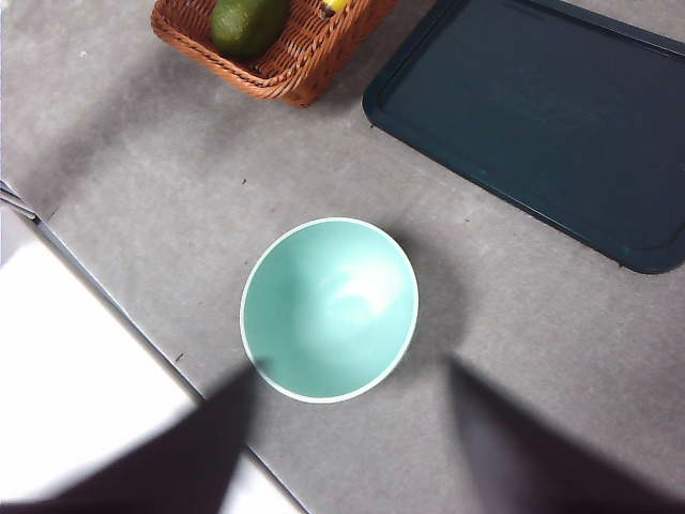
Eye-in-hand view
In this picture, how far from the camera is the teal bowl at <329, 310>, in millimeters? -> Estimated at 362 mm.
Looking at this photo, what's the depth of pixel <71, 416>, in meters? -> Roughly 0.395 m.
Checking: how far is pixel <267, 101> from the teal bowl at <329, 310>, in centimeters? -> It comes to 21.6 cm.
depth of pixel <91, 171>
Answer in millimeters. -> Pixel <91, 171> sits about 487 mm away.
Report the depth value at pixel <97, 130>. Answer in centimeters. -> 50.5 cm.
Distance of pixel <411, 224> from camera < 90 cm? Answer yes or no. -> yes
